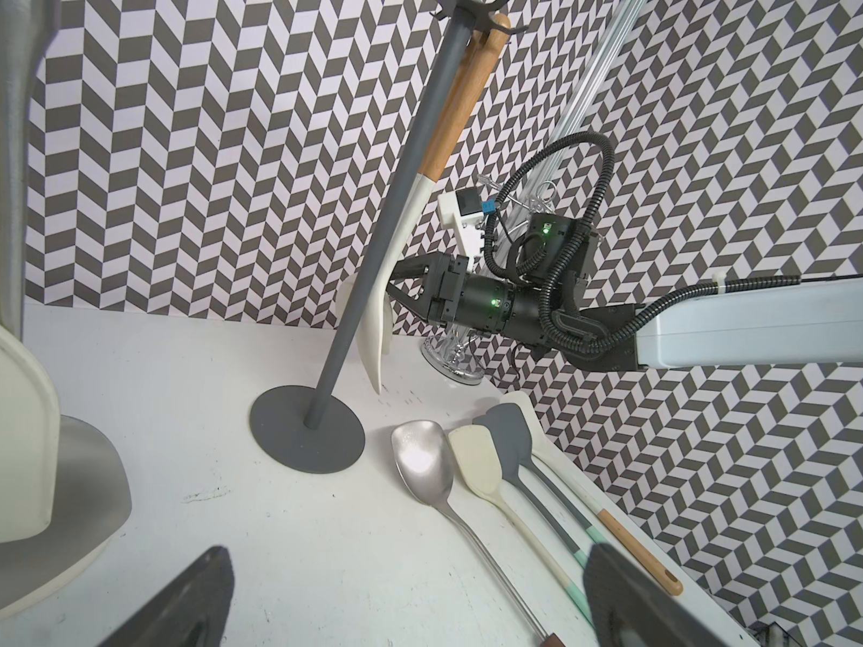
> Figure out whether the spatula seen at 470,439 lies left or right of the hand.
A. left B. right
B
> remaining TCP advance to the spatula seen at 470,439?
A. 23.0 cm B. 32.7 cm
B
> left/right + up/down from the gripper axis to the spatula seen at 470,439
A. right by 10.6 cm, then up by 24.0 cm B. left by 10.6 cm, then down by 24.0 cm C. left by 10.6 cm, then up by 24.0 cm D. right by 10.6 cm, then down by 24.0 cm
D
